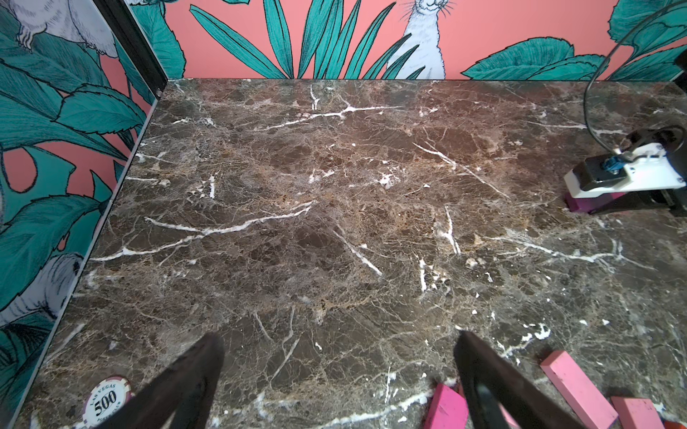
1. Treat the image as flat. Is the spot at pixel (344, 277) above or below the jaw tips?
above
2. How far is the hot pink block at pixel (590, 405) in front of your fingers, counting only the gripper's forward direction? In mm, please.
69 mm
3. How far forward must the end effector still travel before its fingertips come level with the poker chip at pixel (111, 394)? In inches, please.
3 in
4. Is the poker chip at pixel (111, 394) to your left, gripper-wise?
yes
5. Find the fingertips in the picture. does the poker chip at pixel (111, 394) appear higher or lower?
lower
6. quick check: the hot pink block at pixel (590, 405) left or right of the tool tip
right
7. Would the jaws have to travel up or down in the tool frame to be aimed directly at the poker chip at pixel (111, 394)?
down
